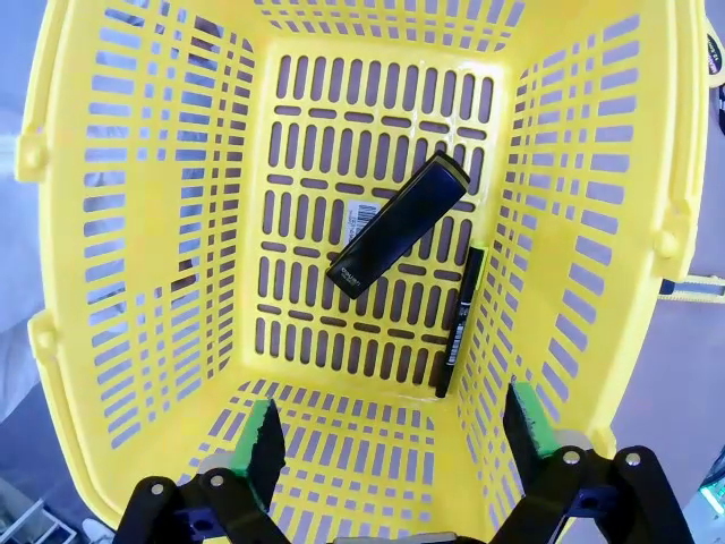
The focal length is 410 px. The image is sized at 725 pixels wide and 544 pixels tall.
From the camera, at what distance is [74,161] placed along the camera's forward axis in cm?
14.9

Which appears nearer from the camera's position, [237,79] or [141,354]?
[141,354]

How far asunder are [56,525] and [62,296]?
3.50 m

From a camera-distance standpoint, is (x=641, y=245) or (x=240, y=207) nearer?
(x=641, y=245)

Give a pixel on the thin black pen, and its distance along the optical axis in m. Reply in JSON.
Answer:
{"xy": [459, 323], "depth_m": 0.307}

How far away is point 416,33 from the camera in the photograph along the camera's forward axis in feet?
0.78

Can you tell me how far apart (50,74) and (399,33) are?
8.43 inches

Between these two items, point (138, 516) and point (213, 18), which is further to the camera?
point (213, 18)

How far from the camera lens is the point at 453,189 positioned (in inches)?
9.35

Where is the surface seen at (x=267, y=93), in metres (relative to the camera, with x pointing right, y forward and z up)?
(-0.072, 0.288, 0.141)

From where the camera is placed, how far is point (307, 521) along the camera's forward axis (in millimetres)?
218

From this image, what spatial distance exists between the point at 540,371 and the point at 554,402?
0.86 inches

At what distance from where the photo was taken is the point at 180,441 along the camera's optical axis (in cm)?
25.4

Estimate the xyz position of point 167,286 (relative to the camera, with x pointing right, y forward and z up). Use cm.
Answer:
(-12.1, 23.6, -0.6)

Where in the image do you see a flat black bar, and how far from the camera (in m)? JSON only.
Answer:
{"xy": [399, 227], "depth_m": 0.254}

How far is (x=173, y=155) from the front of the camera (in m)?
0.22

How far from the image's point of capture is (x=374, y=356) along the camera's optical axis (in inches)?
13.08

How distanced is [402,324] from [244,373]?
0.467ft

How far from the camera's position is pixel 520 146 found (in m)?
0.24
